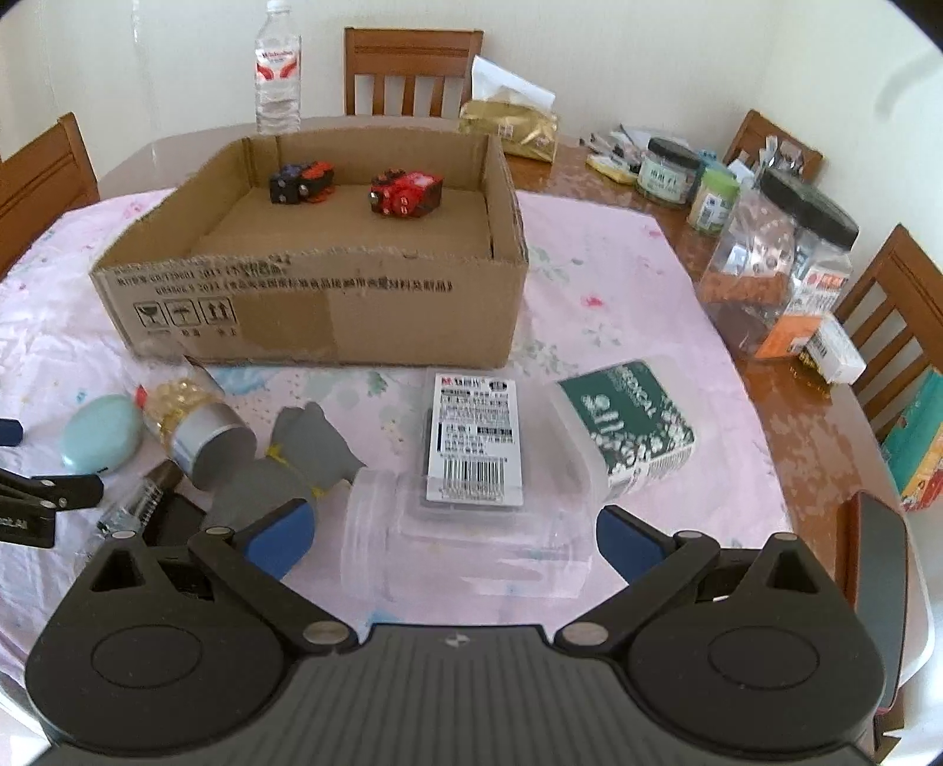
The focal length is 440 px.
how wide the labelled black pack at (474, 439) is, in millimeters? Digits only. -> 45
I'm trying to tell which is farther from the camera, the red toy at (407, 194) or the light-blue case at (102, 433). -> red toy
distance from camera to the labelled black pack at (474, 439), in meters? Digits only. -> 0.217
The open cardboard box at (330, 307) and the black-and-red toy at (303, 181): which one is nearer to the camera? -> open cardboard box
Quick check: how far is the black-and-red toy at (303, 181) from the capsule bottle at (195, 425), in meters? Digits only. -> 0.263
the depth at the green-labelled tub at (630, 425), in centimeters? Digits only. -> 19.2
